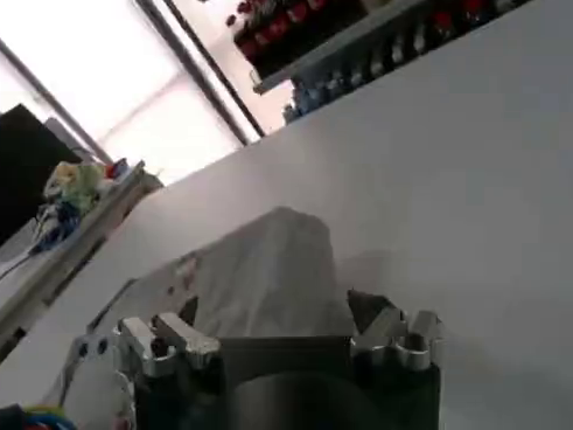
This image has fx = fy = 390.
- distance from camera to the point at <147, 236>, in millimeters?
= 603
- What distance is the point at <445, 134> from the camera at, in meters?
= 0.318
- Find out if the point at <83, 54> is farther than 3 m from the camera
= No
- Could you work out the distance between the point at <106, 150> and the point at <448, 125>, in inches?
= 120.1
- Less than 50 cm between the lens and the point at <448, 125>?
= Yes
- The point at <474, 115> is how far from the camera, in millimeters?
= 314
